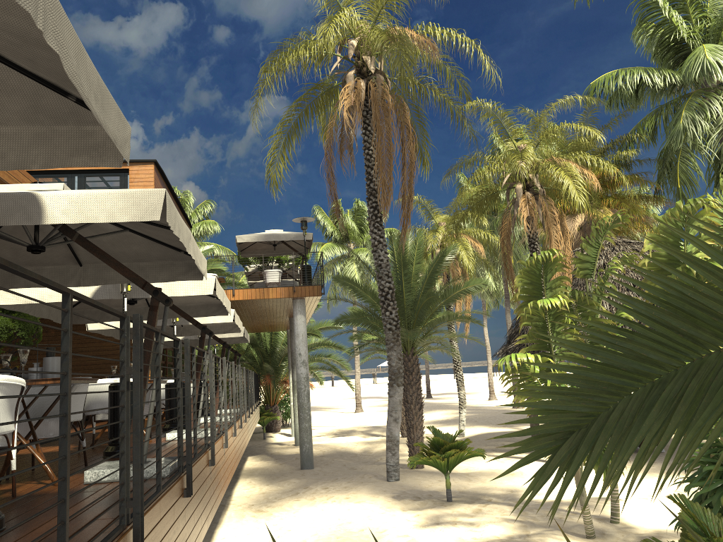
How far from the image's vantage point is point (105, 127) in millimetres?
2518

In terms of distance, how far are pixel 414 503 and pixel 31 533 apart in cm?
967

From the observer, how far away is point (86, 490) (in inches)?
164

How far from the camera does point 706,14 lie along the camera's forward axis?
22.3 m

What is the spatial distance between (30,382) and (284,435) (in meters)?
25.9

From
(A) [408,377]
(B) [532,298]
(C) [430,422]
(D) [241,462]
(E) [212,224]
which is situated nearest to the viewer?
(B) [532,298]

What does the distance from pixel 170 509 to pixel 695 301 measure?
367 cm

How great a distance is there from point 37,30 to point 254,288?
1580 cm

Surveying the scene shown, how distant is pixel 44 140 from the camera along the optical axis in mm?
2949

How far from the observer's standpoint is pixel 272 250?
2181 centimetres

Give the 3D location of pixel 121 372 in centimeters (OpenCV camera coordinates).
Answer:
(-115, 54, 300)

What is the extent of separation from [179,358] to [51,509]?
55.9 inches

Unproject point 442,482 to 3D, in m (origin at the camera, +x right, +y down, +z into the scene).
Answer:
(1.81, 4.99, 13.99)

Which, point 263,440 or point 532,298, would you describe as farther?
point 263,440

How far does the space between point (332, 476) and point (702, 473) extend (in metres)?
12.2

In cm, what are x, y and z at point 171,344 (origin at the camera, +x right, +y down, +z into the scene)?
(-480, 215, 1585)

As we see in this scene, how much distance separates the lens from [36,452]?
4519 millimetres

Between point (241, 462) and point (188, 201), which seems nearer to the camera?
point (241, 462)

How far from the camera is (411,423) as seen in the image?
633 inches

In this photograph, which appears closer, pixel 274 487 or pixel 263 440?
pixel 274 487

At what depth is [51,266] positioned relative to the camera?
6.08 meters

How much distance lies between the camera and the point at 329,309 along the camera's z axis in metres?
46.8

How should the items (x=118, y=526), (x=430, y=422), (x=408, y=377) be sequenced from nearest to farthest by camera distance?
(x=118, y=526) < (x=408, y=377) < (x=430, y=422)
